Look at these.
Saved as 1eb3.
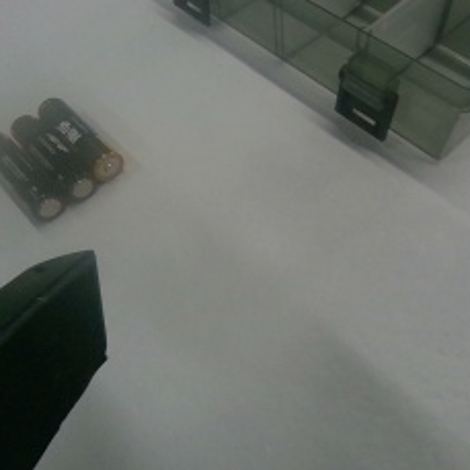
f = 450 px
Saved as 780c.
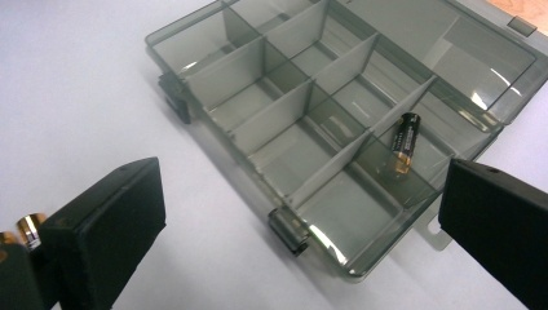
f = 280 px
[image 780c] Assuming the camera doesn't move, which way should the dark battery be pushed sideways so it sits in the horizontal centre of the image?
Left.
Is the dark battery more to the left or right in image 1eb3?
Left.
